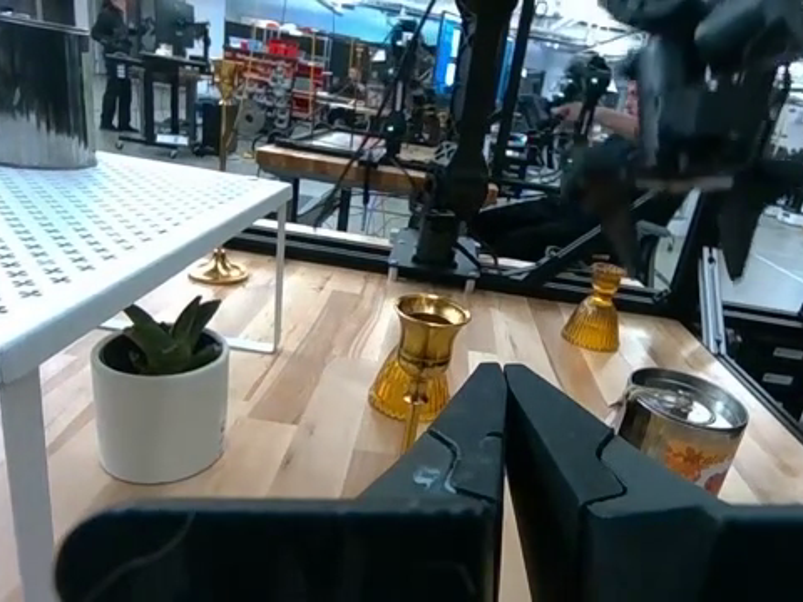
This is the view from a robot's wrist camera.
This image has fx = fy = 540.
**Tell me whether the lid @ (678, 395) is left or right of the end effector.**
Right.

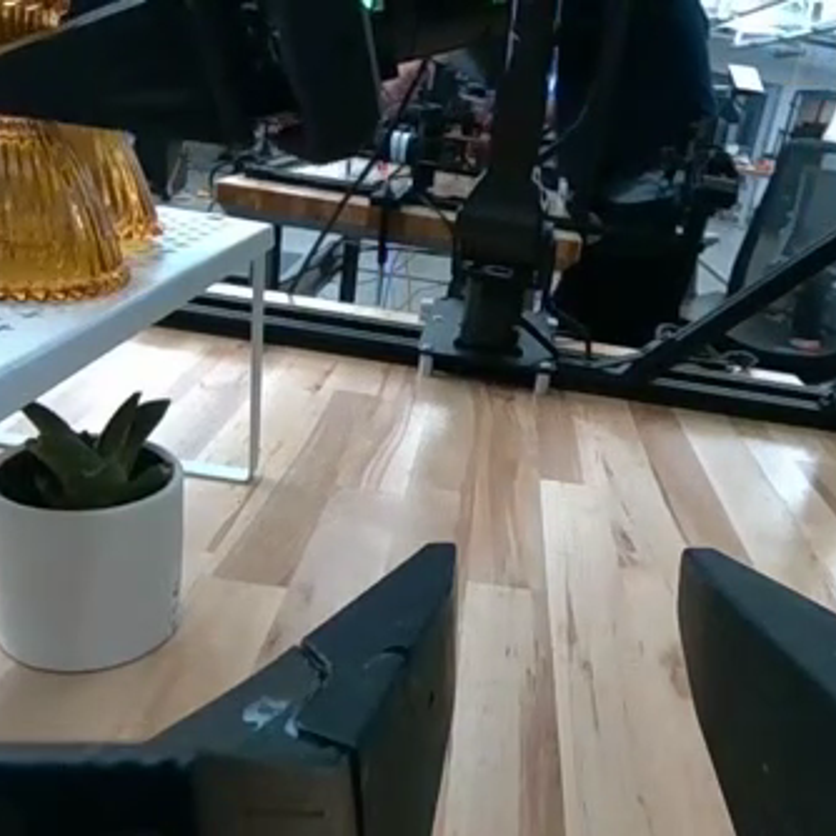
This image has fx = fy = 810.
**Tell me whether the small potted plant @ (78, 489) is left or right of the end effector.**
Left.

